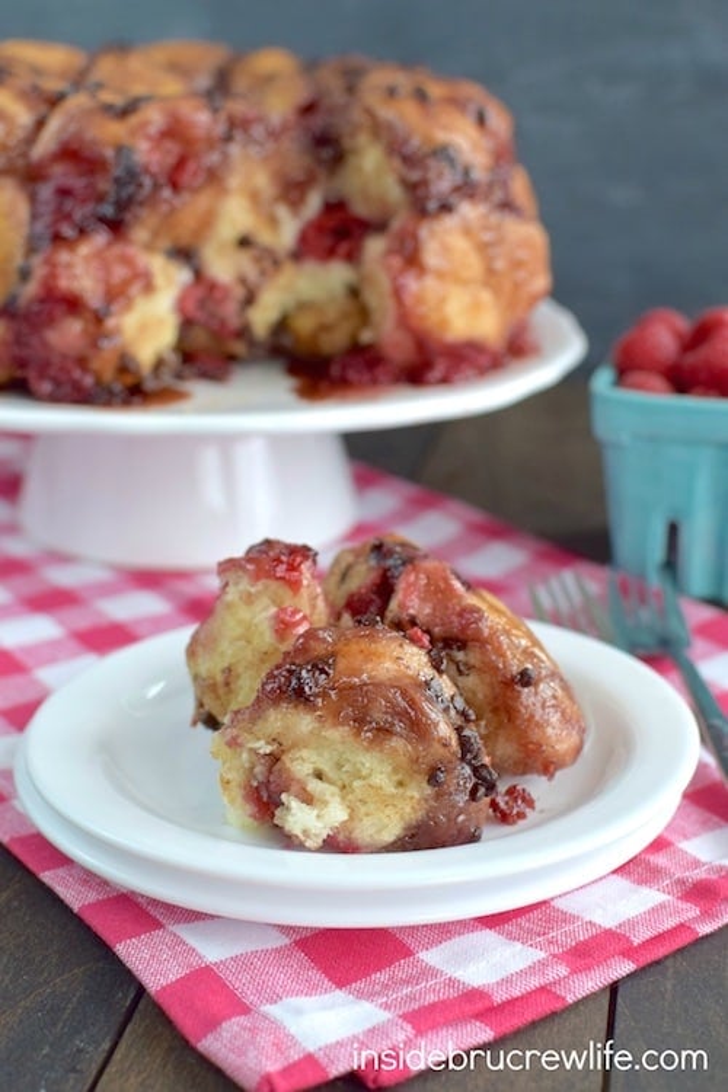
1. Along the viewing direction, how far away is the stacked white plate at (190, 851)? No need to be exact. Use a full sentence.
In camera coordinates, the stacked white plate at (190, 851) has a depth of 0.51 m.
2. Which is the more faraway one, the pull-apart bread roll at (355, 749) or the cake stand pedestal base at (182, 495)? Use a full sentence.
Out of the pull-apart bread roll at (355, 749) and the cake stand pedestal base at (182, 495), the one further from the camera is the cake stand pedestal base.
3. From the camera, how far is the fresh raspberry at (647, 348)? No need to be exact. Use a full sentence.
The photo places the fresh raspberry at (647, 348) at a depth of 0.76 m.
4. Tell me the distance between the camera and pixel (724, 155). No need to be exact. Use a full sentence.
Measured from the camera, pixel (724, 155) is 1.06 m away.
